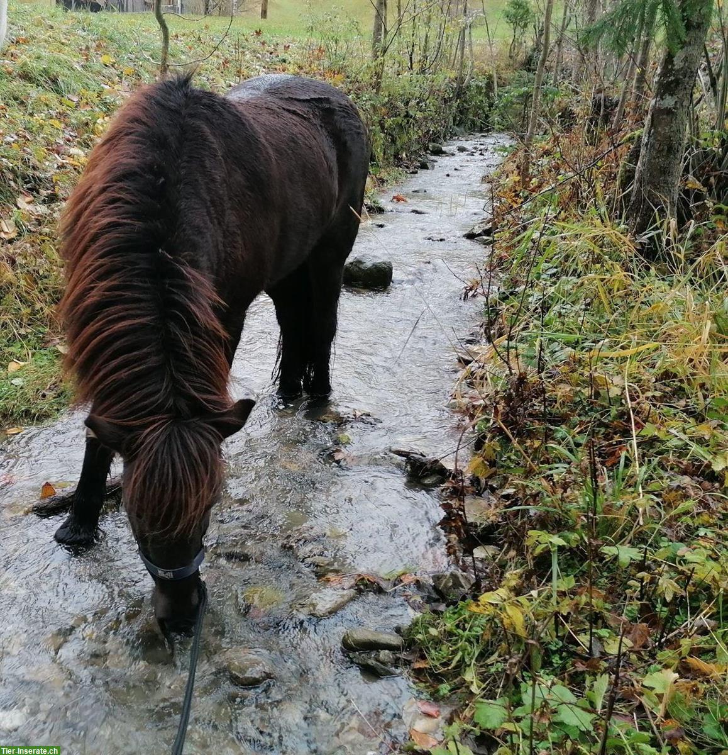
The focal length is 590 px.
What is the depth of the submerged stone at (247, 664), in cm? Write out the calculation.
Edge pixels: (220, 666), (273, 666)
Real span ~ 21.2 cm
Span in pixels = 273 - 220 = 53 px
Distance = focal length * real span / span in pixels = 590 * 21.2 / 53 = 236.0 cm
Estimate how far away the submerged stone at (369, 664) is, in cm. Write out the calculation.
Edge pixels: (350, 661), (394, 659)
Real span ~ 17.9 cm
Span in pixels = sqrt((394 - 350)**2 + (661 - 659)**2) = 44 px
Distance = focal length * real span / span in pixels = 590 * 17.9 / 44 = 240.0 cm
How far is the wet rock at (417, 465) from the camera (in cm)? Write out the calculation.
Edge pixels: (390, 451), (450, 476)
Real span ~ 39.4 cm
Span in pixels = sqrt((450 - 390)**2 + (476 - 451)**2) = 65 px
Distance = focal length * real span / span in pixels = 590 * 39.4 / 65 = 357.6 cm
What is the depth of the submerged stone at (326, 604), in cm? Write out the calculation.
Edge pixels: (303, 613), (352, 588)
Real span ~ 25.0 cm
Span in pixels = sqrt((352 - 303)**2 + (613 - 588)**2) = 55 px
Distance = focal length * real span / span in pixels = 590 * 25.0 / 55 = 268.2 cm
